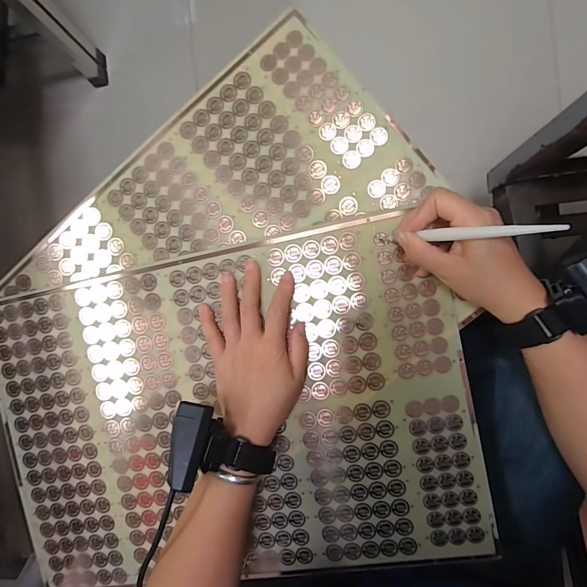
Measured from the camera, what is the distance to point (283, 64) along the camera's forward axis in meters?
0.368

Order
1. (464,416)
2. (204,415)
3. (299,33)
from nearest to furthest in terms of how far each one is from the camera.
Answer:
(204,415), (464,416), (299,33)

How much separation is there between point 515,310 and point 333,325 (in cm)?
15.6

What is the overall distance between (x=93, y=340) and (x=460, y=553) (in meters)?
0.445

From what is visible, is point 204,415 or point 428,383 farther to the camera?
point 428,383

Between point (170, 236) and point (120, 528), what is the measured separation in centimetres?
33.5

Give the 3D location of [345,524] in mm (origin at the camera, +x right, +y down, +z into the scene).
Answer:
(54, 241, 338)

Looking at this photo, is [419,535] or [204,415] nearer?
[204,415]

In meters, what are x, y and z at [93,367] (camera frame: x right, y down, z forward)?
(-0.225, 0.085, 0.379)

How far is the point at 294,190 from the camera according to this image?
0.359 meters

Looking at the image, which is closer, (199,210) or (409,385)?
(409,385)

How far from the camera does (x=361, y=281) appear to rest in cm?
34.4

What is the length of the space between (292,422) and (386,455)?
10.1cm

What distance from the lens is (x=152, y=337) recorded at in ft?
1.220

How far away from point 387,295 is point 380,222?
0.242ft

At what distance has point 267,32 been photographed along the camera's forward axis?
1.220ft

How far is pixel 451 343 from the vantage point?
329 mm

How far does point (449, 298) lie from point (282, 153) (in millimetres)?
224

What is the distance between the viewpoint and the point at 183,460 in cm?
27.4

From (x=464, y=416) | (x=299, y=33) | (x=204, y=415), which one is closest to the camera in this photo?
(x=204, y=415)

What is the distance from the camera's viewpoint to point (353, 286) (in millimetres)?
344

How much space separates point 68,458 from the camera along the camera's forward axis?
1.245ft

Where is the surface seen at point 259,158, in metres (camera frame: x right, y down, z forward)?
(-0.035, -0.138, 0.364)
